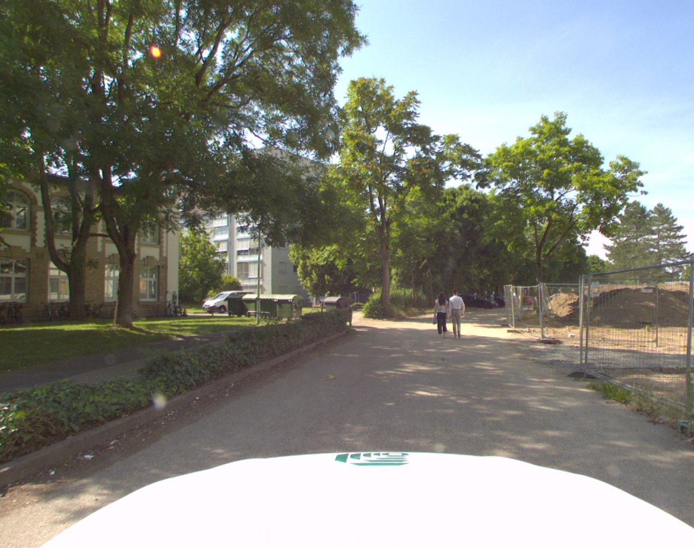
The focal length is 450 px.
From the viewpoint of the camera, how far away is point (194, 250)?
4767 cm

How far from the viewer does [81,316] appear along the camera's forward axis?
20.3 m

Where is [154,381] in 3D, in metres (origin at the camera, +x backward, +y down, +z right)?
(-6.18, 1.43, -2.57)

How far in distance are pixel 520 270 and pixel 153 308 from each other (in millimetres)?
56138

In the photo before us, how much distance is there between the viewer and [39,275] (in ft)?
80.1

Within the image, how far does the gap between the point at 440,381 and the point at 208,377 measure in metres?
3.98

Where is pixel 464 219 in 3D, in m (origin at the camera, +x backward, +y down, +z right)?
(-36.12, -4.32, 9.53)

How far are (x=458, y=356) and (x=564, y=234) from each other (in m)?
16.8

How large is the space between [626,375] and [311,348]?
7344mm

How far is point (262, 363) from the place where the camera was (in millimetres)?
8925

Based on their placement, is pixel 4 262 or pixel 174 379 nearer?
pixel 174 379

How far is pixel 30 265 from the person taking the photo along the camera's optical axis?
2412 cm

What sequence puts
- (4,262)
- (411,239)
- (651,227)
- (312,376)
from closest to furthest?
(312,376), (4,262), (411,239), (651,227)

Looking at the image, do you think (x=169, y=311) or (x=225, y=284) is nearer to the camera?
(x=169, y=311)

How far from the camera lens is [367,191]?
81.1ft

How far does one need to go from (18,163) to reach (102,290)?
74.1 feet

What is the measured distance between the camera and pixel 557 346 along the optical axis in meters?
14.0

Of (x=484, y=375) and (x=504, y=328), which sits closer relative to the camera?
(x=484, y=375)

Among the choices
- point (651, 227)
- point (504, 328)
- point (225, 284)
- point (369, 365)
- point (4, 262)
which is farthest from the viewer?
point (651, 227)

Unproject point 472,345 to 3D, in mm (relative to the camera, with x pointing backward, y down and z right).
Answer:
(-13999, 2212, 3966)

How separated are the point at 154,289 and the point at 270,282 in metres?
27.4

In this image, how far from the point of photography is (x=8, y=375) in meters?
8.00

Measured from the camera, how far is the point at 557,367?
31.8 ft
